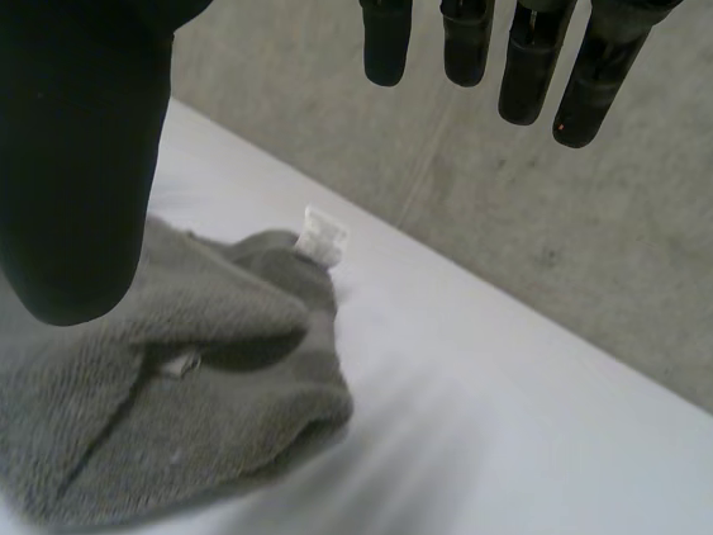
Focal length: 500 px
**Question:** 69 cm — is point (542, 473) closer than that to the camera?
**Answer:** yes

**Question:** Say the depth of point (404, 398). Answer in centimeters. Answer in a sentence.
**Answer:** The z-distance from the camera to point (404, 398) is 46.1 cm.

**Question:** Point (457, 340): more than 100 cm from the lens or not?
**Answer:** no

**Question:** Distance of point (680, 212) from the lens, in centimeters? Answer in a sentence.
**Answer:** The range from the camera to point (680, 212) is 55.7 cm.

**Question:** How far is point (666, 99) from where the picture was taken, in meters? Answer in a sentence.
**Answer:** Seen from the camera, point (666, 99) lies at a depth of 0.540 m.

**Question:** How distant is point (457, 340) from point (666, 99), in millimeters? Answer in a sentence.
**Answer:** Point (666, 99) and point (457, 340) sit about 356 mm from each other.

